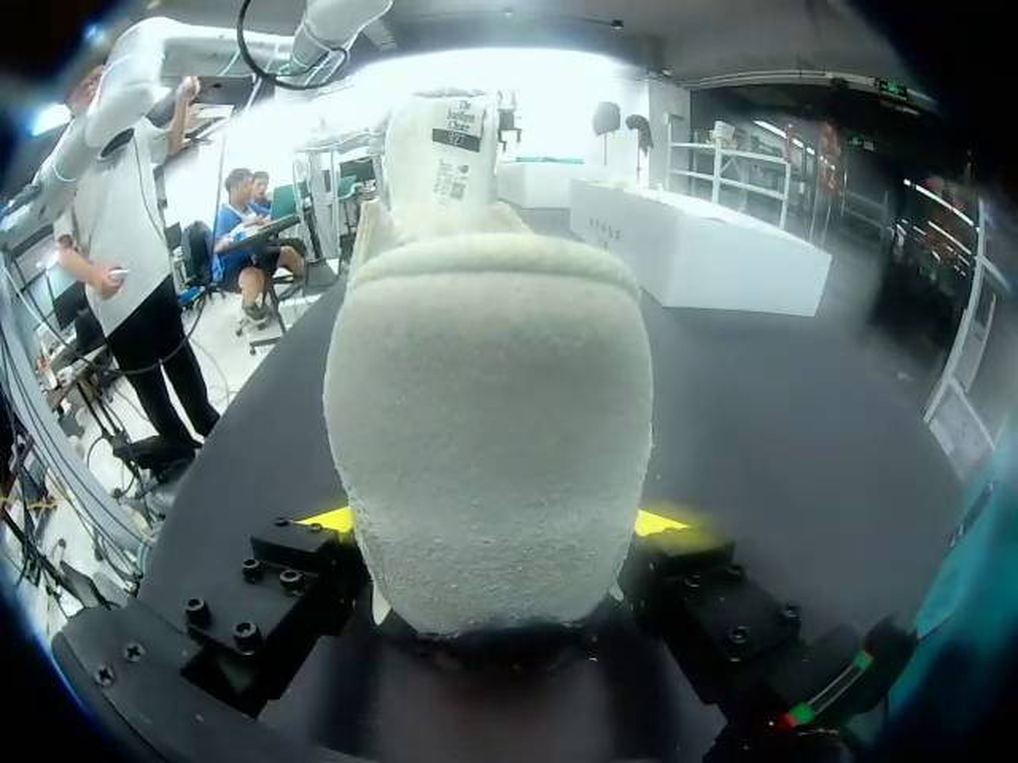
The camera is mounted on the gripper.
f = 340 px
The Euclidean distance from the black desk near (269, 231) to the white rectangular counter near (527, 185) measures one hundred sixty-one centimetres.
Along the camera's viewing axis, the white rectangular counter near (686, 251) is twenty-seven centimetres out.
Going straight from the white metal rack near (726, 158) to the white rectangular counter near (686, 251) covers four hundred ten centimetres.
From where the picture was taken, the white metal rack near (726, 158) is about two hundred fifty-one centimetres away.
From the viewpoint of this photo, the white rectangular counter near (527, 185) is eighty-five centimetres away.
